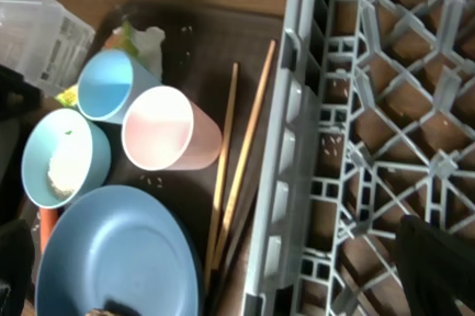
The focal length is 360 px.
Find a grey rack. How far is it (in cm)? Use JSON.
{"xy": [340, 53], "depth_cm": 33.2}
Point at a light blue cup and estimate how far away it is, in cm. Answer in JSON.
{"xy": [115, 79], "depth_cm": 39.7}
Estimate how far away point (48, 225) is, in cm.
44.4
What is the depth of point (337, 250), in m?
0.293
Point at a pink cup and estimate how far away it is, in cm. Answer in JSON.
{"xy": [171, 136], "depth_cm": 35.0}
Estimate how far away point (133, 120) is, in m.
0.337
